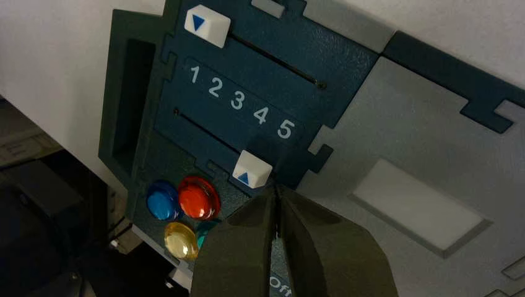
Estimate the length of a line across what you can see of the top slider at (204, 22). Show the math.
Physical size ≈ 2.0 cm
Opposite edges: (186, 13), (227, 34)
Size in the image = √((227 − 186)² + (34 − 13)²) = 46 px
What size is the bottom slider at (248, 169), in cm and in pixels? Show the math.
Physical size ≈ 1.9 cm
Opposite edges: (236, 162), (267, 180)
Size in the image = √((267 − 236)² + (180 − 162)²) = 36 px
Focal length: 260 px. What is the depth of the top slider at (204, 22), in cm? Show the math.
Depth = focal length × physical size / size in the image = 260 × 2.0 / 46 = 11.3 cm
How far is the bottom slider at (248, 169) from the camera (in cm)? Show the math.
Depth = focal length × physical size / size in the image = 260 × 1.9 / 36 = 13.7 cm
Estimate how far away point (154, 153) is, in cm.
18.3
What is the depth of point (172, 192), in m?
0.186
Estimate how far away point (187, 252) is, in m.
0.194
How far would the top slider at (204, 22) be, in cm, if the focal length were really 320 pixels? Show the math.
Depth = focal length × physical size / size in the image = 320 × 2.0 / 46 = 13.9 cm
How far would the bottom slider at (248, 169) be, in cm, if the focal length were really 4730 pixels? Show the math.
Depth = focal length × physical size / size in the image = 4730 × 1.9 / 36 = 249.6 cm
